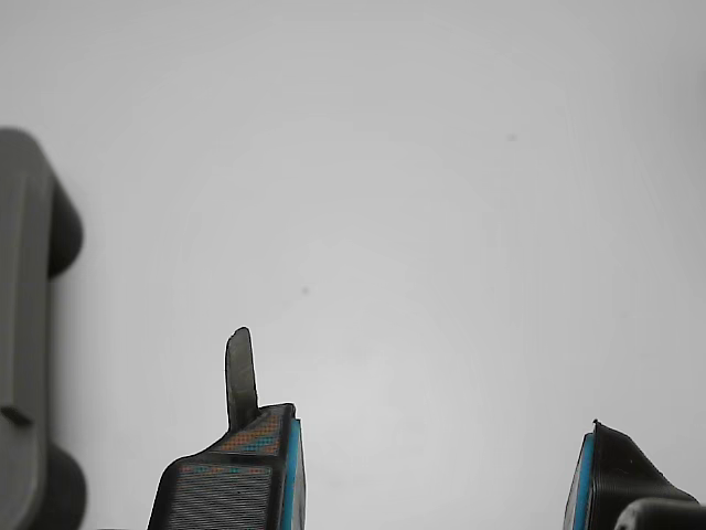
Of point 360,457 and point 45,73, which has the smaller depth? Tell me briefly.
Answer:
Closer: point 360,457
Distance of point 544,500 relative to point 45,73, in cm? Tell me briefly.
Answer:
Just about 33.0 centimeters.
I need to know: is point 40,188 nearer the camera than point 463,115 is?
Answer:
Yes.
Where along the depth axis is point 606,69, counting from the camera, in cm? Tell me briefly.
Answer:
36.9 centimeters or so.
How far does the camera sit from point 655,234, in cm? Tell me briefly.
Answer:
32.5 centimeters from the camera.
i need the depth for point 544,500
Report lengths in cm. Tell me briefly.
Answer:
Approximately 27.4 centimeters.
